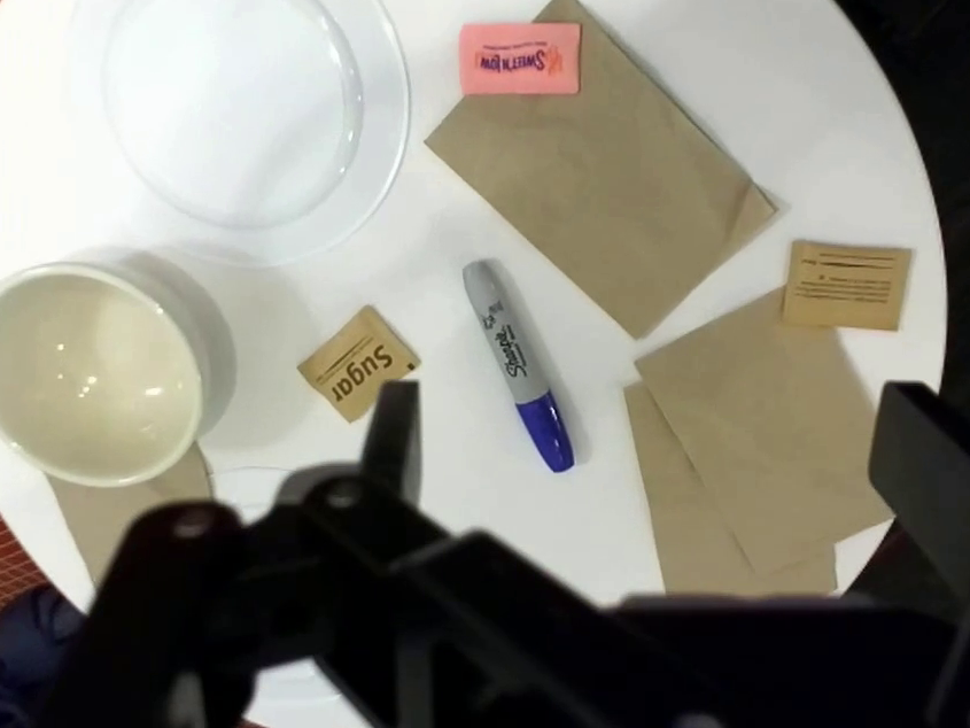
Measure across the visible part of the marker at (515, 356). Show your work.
Real span ≈ 13.7 cm
Opposite edges: (475, 262), (565, 471)
Span in the image = √((565 − 475)² + (471 − 262)²) = 228 px
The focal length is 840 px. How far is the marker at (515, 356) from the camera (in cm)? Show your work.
Distance from the camera = focal length × real span ÷ span in the image = 840 × 13.7 ÷ 228 = 50.5 cm
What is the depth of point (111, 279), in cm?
44.5
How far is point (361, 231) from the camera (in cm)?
47.8
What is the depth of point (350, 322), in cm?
49.4
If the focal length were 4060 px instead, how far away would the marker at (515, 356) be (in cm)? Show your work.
Distance from the camera = focal length × real span ÷ span in the image = 4060 × 13.7 ÷ 228 = 244.0 cm
